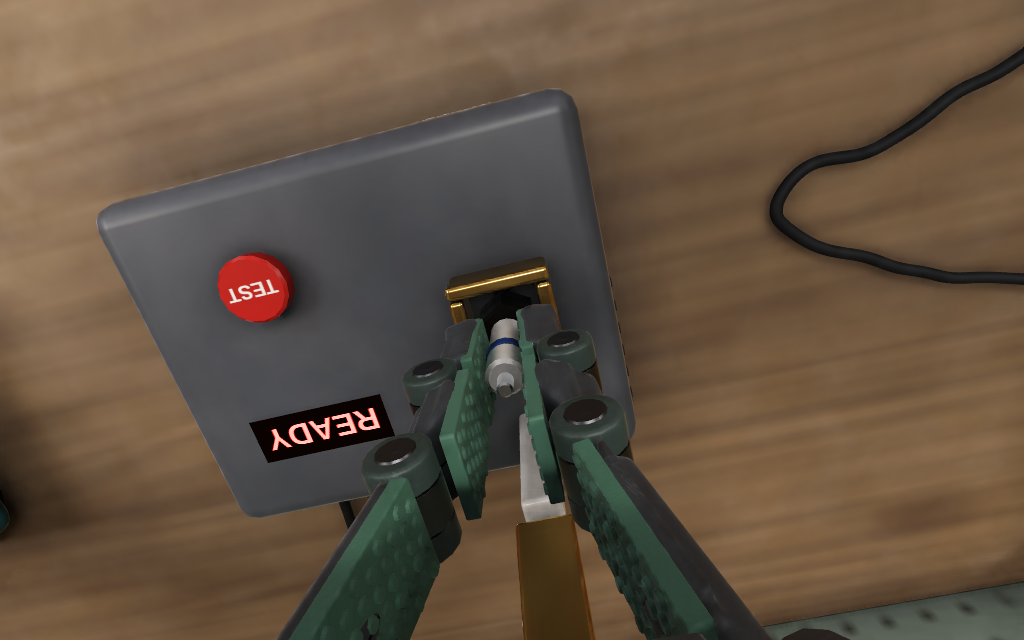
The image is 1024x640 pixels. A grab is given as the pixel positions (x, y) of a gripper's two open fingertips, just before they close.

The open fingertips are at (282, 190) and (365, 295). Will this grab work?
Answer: No

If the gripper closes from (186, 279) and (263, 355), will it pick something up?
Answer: No

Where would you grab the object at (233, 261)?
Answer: [[219, 230], [299, 334]]

